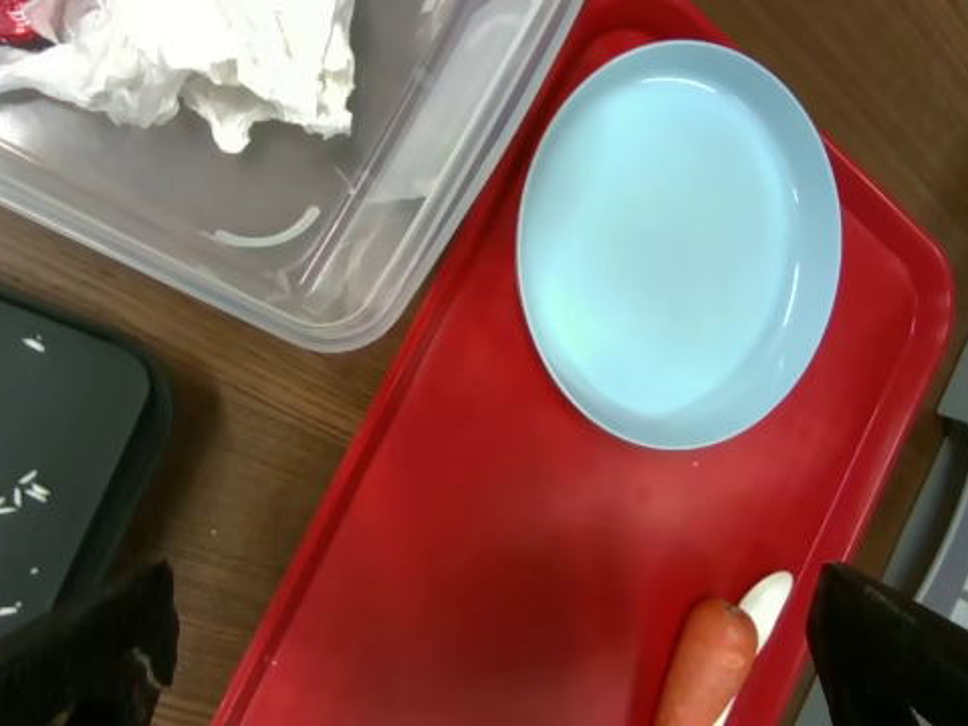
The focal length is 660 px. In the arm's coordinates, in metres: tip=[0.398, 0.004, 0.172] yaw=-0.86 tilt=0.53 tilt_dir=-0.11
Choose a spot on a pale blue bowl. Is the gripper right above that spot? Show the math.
Pale blue bowl: at (682, 210)
Where the gripper would land: (314, 403)
Error right in the image ≈ 0.174 m
Error up in the image ≈ 0.085 m
Image right, in the arm's axes = (cos(yaw), sin(yaw)) = (cos(-0.86), sin(-0.86)) = (0.652, -0.758)
Image up, in the arm's axes = (-sin(yaw), cos(yaw)) = (0.758, 0.652)
Move = error right * image right + error up * image up = 0.174 * (0.652, -0.758) + 0.085 * (0.758, 0.652) = (0.178, -0.076) m
New position = tip + move = (0.398, 0.004) + (0.178, -0.076) = (0.576, -0.072) m
Length of the move = sqrt(0.178^2 + (-0.076)^2) = 0.194 m
Lined up (within 0.02 m)? 0.194 >= 0.02, so no
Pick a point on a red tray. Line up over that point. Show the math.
Red tray: at (521, 543)
Where the gripper would land: (314, 403)
Error right in the image ≈ 0.093 m
Error up in the image ≈ -0.071 m
Image right, in the arm's axes = (cos(yaw), sin(yaw)) = (cos(-0.86), sin(-0.86)) = (0.652, -0.758)
Image up, in the arm's axes = (-sin(yaw), cos(yaw)) = (0.758, 0.652)
Move = error right * image right + error up * image up = 0.093 * (0.652, -0.758) + (-0.071) * (0.758, 0.652) = (0.007, -0.117) m
New position = tip + move = (0.398, 0.004) + (0.007, -0.117) = (0.405, -0.113) m
Length of the move = sqrt(0.007^2 + (-0.117)^2) = 0.117 m
Lined up before moving (within 0.02 m)? 0.117 >= 0.02, so no
